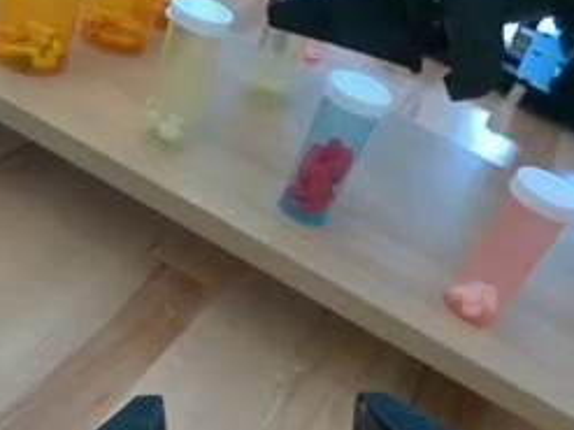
Does the pink bottle at pixel 542,205 measure under 4 cm across? Reply YES or NO.
Answer:
YES.
Picture-wise, does getting the yellowish bottle at pixel 201,19 to the pink bottle at pixel 542,205 require moving it down or up?
Answer:
down
Which side of the pink bottle at pixel 542,205 is the yellowish bottle at pixel 201,19 on in the image, left or right?
Answer:
left
